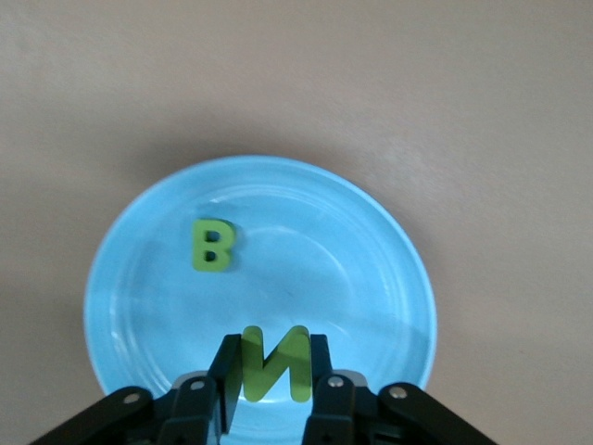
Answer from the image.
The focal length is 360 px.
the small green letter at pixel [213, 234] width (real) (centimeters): 2.2
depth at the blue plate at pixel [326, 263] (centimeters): 20.9
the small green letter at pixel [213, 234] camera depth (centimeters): 20.8
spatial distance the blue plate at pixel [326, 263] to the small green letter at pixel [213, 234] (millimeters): 68
